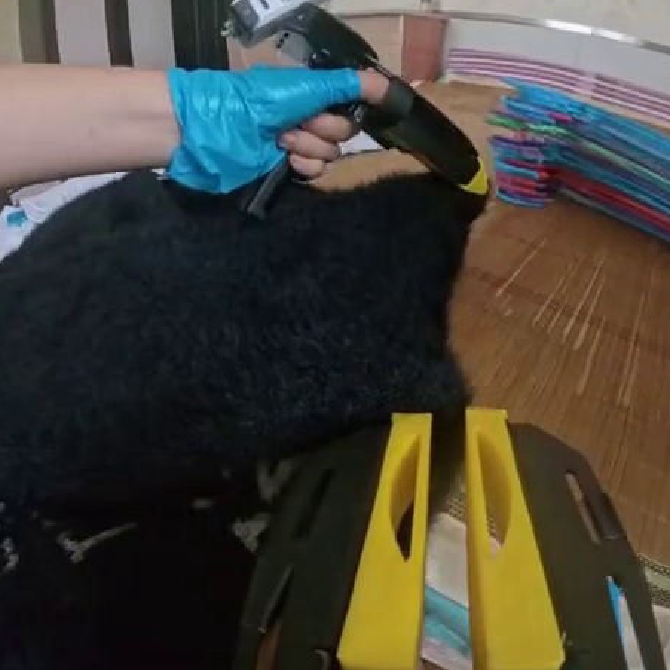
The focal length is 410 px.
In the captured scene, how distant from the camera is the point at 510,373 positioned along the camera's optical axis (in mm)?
281

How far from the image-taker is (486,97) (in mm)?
1633

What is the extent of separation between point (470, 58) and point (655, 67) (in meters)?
1.023

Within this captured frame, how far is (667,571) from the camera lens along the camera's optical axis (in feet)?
0.493

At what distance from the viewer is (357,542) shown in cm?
7.3

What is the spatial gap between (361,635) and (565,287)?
1.308 feet

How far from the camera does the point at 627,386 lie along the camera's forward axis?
26.1 centimetres

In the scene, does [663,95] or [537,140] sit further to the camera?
[663,95]

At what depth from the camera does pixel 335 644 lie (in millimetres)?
55

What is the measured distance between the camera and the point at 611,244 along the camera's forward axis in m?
0.452

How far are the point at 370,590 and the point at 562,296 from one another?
37.3 centimetres

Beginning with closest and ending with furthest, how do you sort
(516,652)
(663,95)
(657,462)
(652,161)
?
(516,652) → (657,462) → (652,161) → (663,95)

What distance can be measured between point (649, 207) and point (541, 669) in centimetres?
61.7

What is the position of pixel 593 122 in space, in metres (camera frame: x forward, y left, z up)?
(0.455, -0.321, 0.306)

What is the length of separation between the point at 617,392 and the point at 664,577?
14.6cm

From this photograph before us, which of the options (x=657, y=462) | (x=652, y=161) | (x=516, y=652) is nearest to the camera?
(x=516, y=652)

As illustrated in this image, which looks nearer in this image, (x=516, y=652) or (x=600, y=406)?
(x=516, y=652)

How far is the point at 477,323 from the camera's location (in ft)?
1.082

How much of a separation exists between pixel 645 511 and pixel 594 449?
0.174ft

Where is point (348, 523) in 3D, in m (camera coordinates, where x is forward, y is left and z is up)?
(0.077, -0.001, -0.037)

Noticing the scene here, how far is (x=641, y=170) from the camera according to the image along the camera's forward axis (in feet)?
1.400

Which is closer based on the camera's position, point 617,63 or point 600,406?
point 600,406

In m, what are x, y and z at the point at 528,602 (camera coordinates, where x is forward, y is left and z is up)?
(0.054, -0.031, -0.045)
